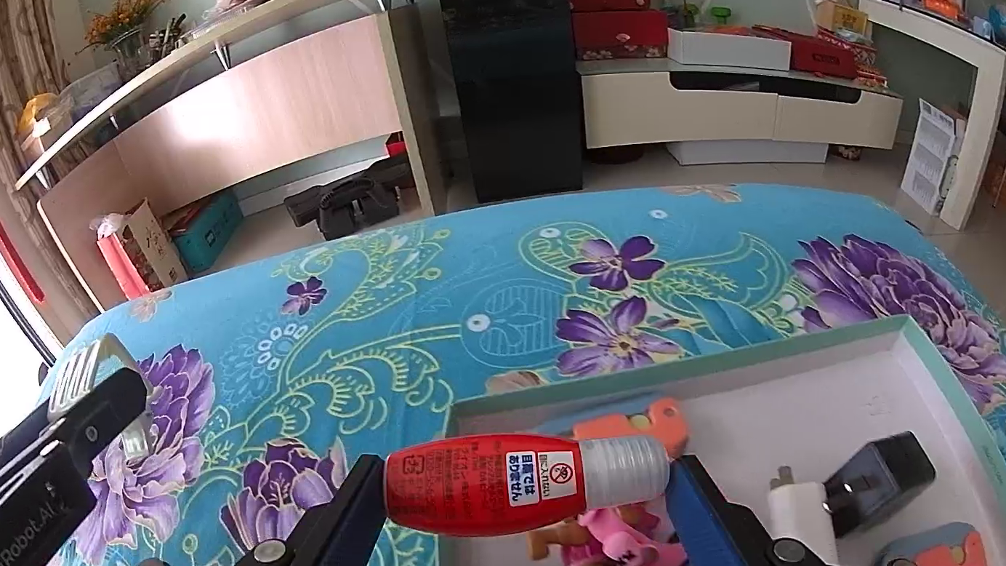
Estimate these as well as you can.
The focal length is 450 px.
Can you tell how far the red bottle at pixel (498, 485) is from the camera? Reply in plain English. I'd estimate 107 mm.
How wide is the red bottle at pixel (498, 485), for grasping purposes? Reply in plain English. The red bottle at pixel (498, 485): about 25 mm.
